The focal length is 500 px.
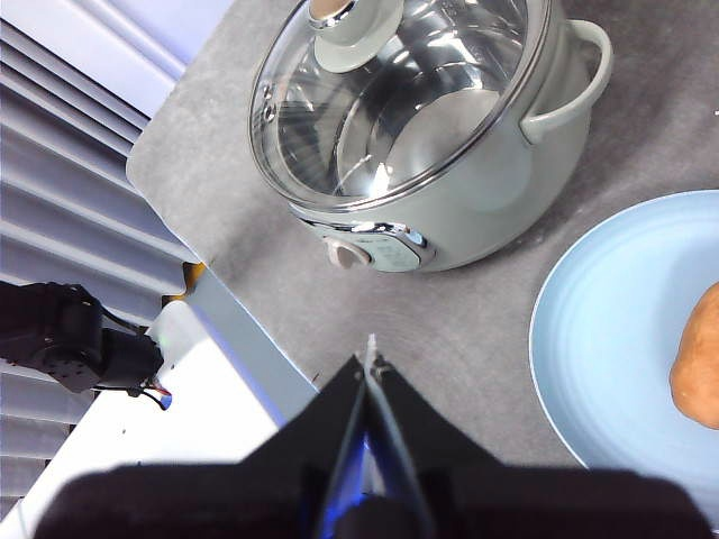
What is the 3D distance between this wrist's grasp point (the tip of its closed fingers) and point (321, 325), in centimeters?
35.6

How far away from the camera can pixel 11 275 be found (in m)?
1.096

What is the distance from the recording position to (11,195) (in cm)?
107.4

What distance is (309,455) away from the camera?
0.080m

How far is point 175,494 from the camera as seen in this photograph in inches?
2.09

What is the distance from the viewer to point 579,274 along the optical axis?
35.4 cm

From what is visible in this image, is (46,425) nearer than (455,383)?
No

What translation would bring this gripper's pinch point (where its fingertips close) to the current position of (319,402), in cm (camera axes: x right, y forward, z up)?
(-1.0, -3.4, -0.1)

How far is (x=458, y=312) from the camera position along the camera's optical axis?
16.29 inches

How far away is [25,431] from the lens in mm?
1233

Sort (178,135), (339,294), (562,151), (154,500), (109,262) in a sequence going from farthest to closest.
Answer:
(109,262), (178,135), (339,294), (562,151), (154,500)

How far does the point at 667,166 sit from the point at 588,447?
20.7 cm

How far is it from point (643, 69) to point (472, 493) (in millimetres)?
443

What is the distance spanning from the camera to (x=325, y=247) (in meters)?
0.518

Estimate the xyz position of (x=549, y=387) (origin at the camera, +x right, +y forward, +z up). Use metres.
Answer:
(0.120, 0.338, -0.080)

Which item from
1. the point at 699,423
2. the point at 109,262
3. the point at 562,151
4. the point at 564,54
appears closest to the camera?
the point at 699,423

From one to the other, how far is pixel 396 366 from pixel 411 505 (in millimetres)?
355

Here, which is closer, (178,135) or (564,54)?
(564,54)

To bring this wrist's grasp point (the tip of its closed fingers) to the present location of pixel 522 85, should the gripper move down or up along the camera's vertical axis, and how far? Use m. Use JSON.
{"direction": "up", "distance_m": 0.130}

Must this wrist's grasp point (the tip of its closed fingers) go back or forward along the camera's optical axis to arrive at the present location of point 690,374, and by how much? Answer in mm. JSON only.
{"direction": "forward", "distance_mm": 134}

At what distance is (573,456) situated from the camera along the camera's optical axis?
13.09 inches

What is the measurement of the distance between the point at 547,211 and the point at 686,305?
0.121m

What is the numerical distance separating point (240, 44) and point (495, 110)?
1.869 feet

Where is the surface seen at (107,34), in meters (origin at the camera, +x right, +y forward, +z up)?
(-0.521, 1.014, 0.467)

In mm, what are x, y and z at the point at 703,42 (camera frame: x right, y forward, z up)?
(255, 384, 172)

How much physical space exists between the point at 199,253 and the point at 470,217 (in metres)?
0.393

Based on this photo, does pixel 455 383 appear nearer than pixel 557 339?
No
